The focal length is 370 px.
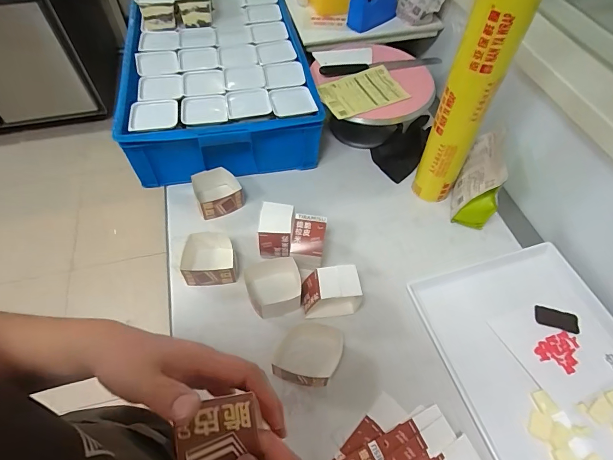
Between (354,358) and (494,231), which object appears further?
(494,231)

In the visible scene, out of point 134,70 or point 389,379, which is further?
point 134,70

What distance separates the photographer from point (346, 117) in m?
0.77

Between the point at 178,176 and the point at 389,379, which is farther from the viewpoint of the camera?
the point at 178,176

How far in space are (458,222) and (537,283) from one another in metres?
0.19

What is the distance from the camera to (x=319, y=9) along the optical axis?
39.48 inches

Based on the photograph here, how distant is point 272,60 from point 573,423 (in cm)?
89.4

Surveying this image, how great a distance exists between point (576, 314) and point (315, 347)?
0.48m

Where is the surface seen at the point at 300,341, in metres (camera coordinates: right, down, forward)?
(-0.011, 0.189, 0.622)

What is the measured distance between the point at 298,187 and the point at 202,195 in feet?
0.71

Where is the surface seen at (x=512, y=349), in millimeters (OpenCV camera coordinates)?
(356, 206, 632)

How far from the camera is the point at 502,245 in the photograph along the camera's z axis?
2.453ft

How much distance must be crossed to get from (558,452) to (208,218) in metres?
0.72

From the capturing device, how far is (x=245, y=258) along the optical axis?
2.467ft

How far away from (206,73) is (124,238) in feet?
4.88

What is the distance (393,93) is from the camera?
32.20 inches

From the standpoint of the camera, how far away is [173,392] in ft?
0.82

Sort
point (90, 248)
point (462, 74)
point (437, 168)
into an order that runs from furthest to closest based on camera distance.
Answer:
point (90, 248), point (437, 168), point (462, 74)

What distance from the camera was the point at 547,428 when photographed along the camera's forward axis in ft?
1.83

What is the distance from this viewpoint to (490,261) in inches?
28.46

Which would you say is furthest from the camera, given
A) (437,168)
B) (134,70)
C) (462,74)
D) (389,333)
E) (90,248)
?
(90,248)

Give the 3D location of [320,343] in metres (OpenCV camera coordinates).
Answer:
(0.025, 0.193, 0.622)

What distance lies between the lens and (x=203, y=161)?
2.500 ft
